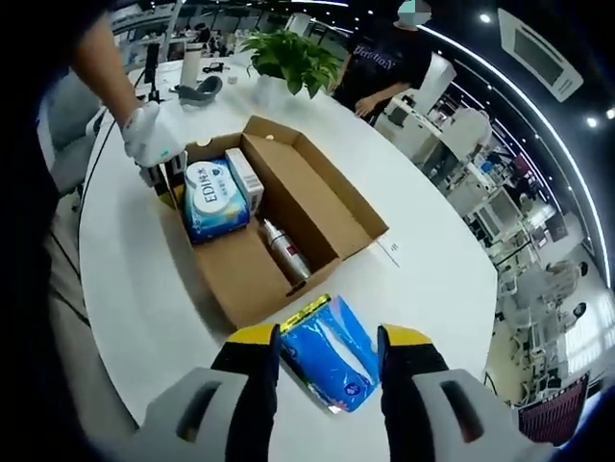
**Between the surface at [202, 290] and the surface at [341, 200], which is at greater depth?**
The surface at [341, 200]

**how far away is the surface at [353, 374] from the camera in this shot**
19.9 centimeters

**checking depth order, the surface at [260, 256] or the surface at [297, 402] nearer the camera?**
The surface at [297, 402]

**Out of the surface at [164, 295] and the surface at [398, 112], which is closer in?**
The surface at [164, 295]

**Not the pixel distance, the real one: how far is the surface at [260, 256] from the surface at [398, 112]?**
447.3 centimeters

